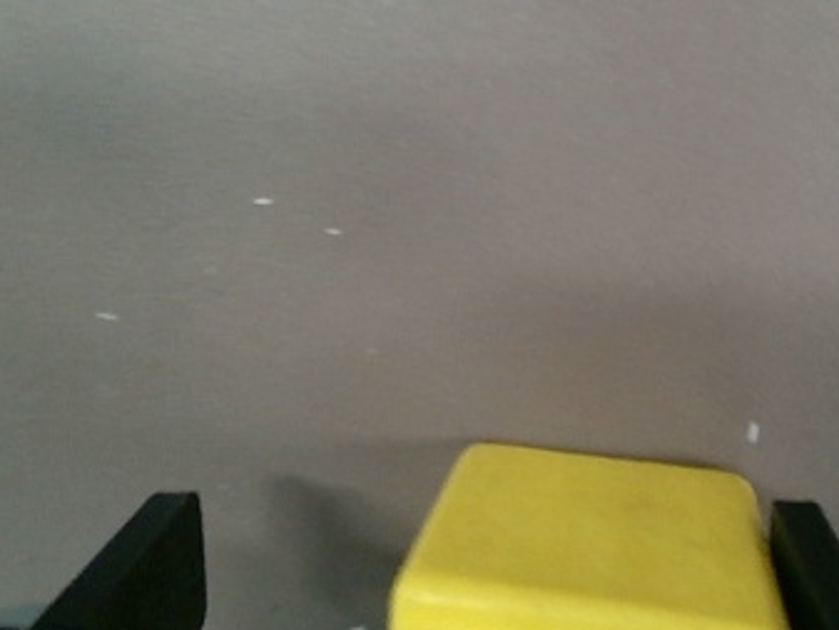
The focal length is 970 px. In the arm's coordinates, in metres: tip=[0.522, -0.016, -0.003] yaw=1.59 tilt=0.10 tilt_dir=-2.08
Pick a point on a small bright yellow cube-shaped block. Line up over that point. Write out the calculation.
Small bright yellow cube-shaped block: at (588, 616)
Going straight down, the gripper lands at: (495, 523)
Gap right in the image: about 0.018 m
Gap up in the image: about 0.009 m, ignoring height (the point only appears below the landing spot because of the viewpoint)
Image right, in the arm's axes = (cos(yaw), sin(yaw)) = (cos(1.59), sin(1.59)) = (-0.019, 1.000)
Image up, in the arm's axes = (-sin(yaw), cos(yaw)) = (-1.000, -0.019)
Move = gap right * image right + gap up * image up = 0.018 * (-0.019, 1.000) + 0.009 * (-1.000, -0.019) = (-0.009, 0.018) m
Target = tip + move = (0.522, -0.016) + (-0.009, 0.018) = (0.513, 0.002) m
Distance to move = sqrt((-0.009)^2 + 0.018^2) = 0.02012 m
Lined up to begin with (within 0.02 m)? 0.02012 >= 0.02, so no
